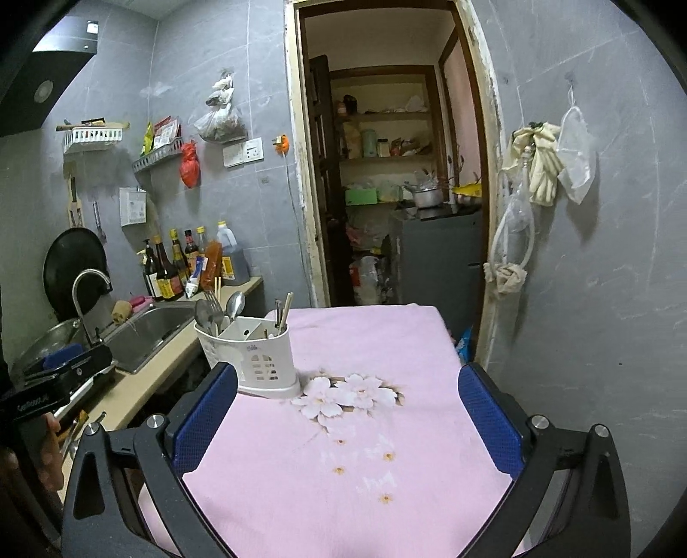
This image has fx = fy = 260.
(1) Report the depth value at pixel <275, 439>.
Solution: 33.9 cm
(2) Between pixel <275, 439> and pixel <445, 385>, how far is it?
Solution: 29.3 cm
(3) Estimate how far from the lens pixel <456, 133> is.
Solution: 156.6 cm
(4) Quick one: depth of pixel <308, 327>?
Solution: 62.1 cm
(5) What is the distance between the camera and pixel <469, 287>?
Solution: 134.1 cm
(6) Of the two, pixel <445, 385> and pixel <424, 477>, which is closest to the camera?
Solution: Pixel <424, 477>
